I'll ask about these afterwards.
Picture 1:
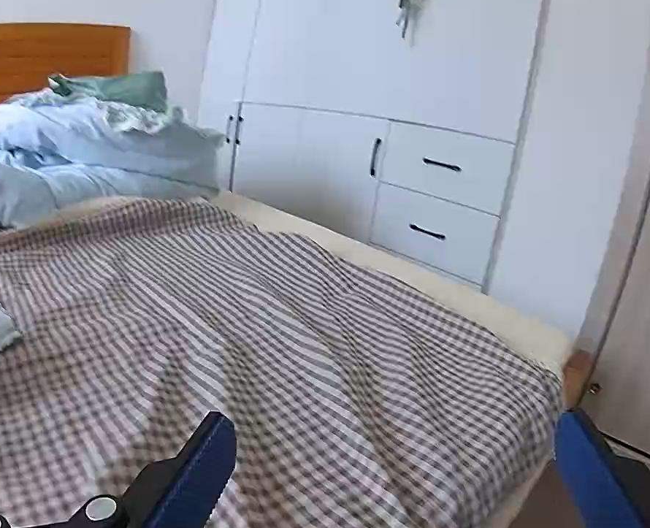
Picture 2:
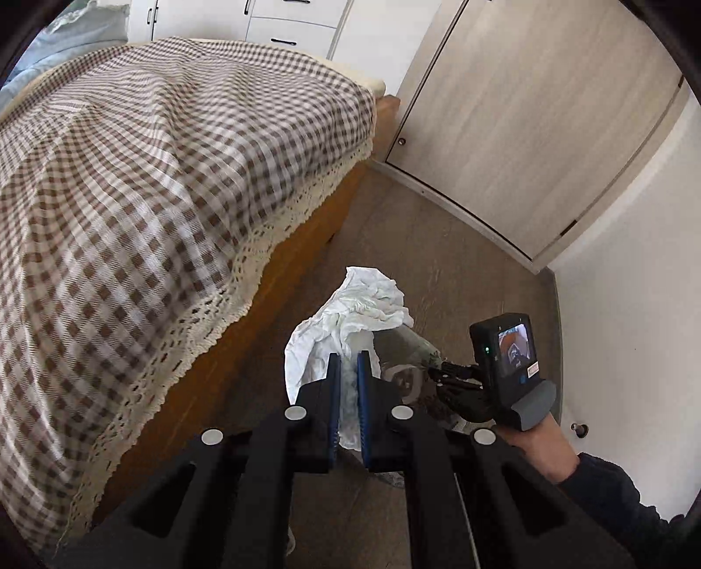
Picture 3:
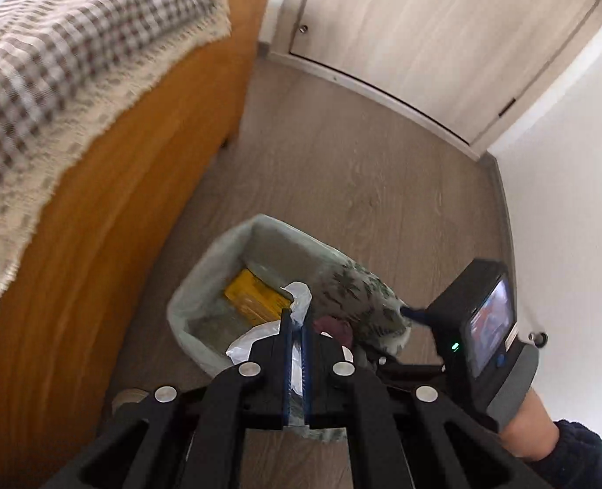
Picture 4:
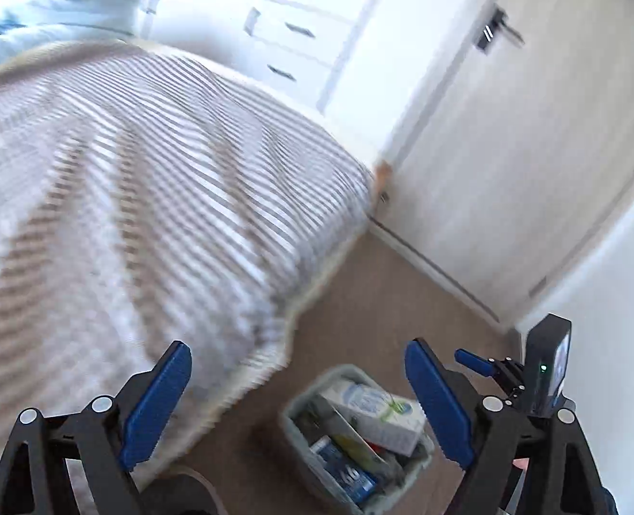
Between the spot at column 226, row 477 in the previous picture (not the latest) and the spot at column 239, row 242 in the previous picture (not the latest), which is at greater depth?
The spot at column 239, row 242 in the previous picture (not the latest), by depth.
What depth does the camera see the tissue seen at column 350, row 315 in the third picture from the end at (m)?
Approximately 0.135 m.
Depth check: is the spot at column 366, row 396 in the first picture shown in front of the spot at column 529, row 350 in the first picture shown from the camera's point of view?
Yes.
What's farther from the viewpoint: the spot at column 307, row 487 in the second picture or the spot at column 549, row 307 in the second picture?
The spot at column 549, row 307 in the second picture is the farther one.
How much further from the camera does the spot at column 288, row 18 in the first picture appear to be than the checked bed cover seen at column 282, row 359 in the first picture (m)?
The spot at column 288, row 18 in the first picture is farther by 1.171 m.
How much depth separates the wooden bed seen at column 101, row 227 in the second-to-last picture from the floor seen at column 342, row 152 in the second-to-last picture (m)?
Close to 0.500 m.
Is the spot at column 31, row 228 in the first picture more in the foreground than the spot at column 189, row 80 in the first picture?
Yes.
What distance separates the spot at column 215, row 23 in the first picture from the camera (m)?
Close to 2.057 m.
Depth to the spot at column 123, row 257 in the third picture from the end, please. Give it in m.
0.101 m.
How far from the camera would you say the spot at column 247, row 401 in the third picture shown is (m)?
That's 0.067 m.
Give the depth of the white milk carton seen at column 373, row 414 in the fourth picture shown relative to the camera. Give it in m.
0.434 m from the camera.
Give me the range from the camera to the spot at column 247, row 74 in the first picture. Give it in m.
Roughly 1.884 m from the viewpoint.
